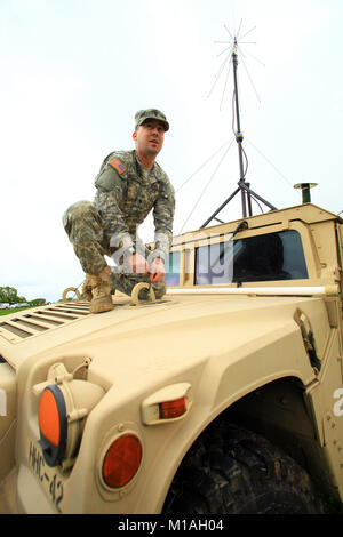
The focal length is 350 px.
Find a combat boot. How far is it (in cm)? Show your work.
Pixel: (100, 291)
Opposite edges: (100, 272), (101, 312)
Apparent size = √((101 − 100)² + (312 − 272)²) = 40 px
True size ≈ 20.1 cm
Depth = focal length × true size ÷ apparent size = 350 × 20.1 ÷ 40 = 175.9 cm
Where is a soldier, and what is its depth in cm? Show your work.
Pixel: (122, 218)
Opposite edges: (100, 312), (152, 109)
Apparent size = √((152 − 100)² + (312 − 109)²) = 210 px
True size ≈ 117.9 cm
Depth = focal length × true size ÷ apparent size = 350 × 117.9 ÷ 210 = 196.5 cm
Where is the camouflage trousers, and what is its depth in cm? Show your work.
Pixel: (100, 247)
Opposite edges: (66, 209), (145, 297)
Apparent size = √((145 − 66)² + (297 − 209)²) = 118 px
True size ≈ 61.1 cm
Depth = focal length × true size ÷ apparent size = 350 × 61.1 ÷ 118 = 181.2 cm
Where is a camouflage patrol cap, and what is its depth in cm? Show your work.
Pixel: (151, 115)
Opposite edges: (135, 115), (166, 119)
Apparent size = √((166 − 135)² + (119 − 115)²) = 31 px
True size ≈ 17.4 cm
Depth = focal length × true size ÷ apparent size = 350 × 17.4 ÷ 31 = 196.5 cm
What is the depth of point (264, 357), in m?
1.155
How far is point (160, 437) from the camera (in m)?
0.928
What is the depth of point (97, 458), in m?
0.850
